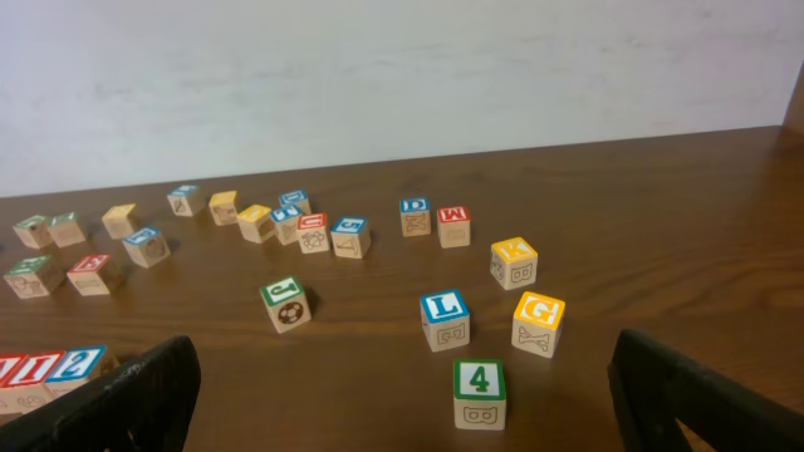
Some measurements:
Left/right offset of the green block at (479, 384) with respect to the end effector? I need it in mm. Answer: It's 48 millimetres right.
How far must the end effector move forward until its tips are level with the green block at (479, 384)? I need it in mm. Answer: 110 millimetres along the approach axis.
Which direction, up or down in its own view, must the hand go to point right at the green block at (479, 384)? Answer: Go down to aim at the green block at (479, 384).
